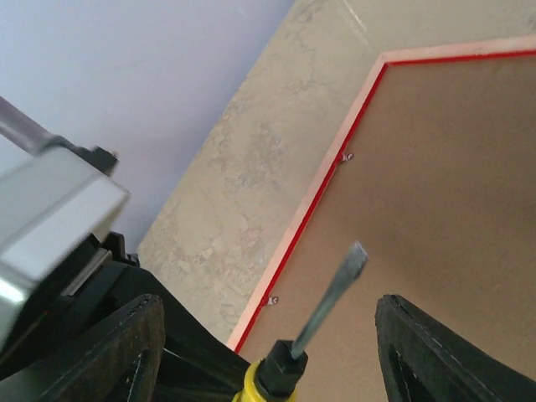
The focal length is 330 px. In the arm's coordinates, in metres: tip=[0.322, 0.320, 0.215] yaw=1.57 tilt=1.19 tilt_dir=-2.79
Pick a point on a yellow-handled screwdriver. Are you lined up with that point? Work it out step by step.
Yellow-handled screwdriver: pixel (270, 378)
Spot straight below the gripper: (460, 374)
Error right in the image ≈ -0.018 m
Error up in the image ≈ -0.014 m
Image right, in the arm's axes = (cos(yaw), sin(yaw)) = (cos(1.57), sin(1.57)) = (0.001, 1.000)
Image up, in the arm's axes = (-sin(yaw), cos(yaw)) = (-1.000, 0.001)
Move = error right * image right + error up * image up = -0.018 * (0.001, 1.000) + (-0.014) * (-1.000, 0.001) = (0.014, -0.018) m
New position = tip + move = (0.322, 0.320) + (0.014, -0.018) = (0.336, 0.302) m
Distance to move = sqrt(0.014^2 + (-0.018)^2) = 0.023 m
Lined up (within 0.02 m)? 0.023 >= 0.02, so no
